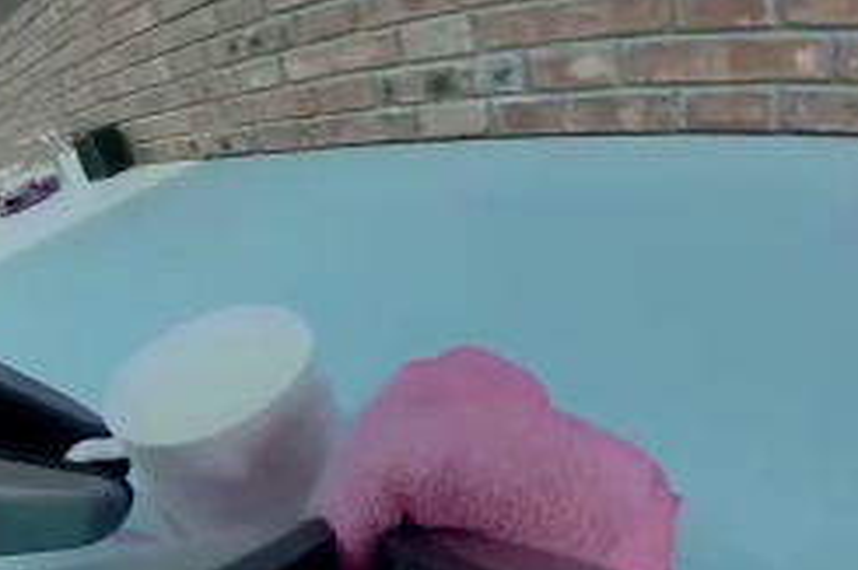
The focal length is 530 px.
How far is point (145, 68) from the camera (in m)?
1.046
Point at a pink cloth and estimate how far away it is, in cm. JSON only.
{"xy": [467, 442], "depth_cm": 10.3}
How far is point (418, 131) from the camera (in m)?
0.763
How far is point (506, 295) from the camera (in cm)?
35.9
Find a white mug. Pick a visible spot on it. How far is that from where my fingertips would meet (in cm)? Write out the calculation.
Where the fingertips would meet: pixel (332, 516), depth ≈ 10.7 cm
White mug: pixel (225, 417), depth ≈ 16.0 cm
Forward = object depth - fingertip depth = 16.0 - 10.7 = 5.3 cm
Right of the fingertips ≈ -3.7 cm
Down from the fingertips ≈ -0.6 cm
Straight-line distance = √(forward² + right² + down²) = √(5.3² + (-3.7)² + (-0.6)²) = 6.5 cm
